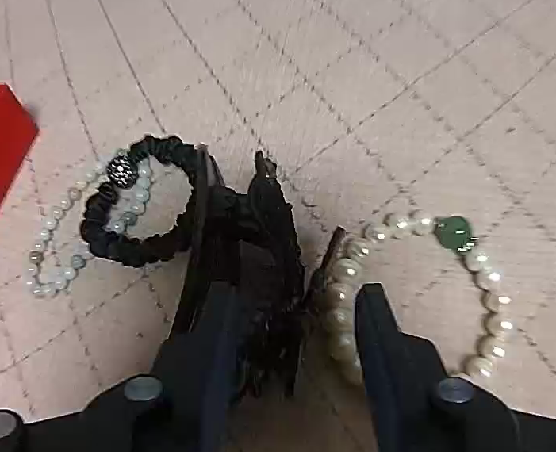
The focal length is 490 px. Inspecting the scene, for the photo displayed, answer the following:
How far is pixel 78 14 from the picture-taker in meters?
0.267

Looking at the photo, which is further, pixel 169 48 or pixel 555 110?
pixel 169 48

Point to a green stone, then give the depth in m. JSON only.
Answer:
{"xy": [455, 232], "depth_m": 0.166}

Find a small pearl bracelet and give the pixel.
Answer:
(56, 249)

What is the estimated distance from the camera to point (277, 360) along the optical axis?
0.157 metres

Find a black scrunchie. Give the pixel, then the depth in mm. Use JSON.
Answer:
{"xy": [136, 201], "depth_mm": 195}

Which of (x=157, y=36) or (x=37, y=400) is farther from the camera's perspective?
(x=157, y=36)

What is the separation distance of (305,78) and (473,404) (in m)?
0.172

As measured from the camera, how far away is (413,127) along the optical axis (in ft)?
0.635

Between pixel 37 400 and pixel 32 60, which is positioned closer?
pixel 37 400

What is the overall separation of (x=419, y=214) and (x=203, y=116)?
105 mm

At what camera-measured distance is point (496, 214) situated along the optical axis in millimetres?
171

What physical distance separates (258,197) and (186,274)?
41mm

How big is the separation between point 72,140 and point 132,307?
0.307 feet

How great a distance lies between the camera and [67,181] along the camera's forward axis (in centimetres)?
20.8

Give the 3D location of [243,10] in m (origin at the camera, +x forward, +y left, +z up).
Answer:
(0.242, 0.019, 0.115)

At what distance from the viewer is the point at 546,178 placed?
0.568 feet

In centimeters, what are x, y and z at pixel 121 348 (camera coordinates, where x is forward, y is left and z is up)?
(17.0, 5.7, -4.6)

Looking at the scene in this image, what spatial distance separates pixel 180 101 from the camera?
0.220 m

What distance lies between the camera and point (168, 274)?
7.14 inches
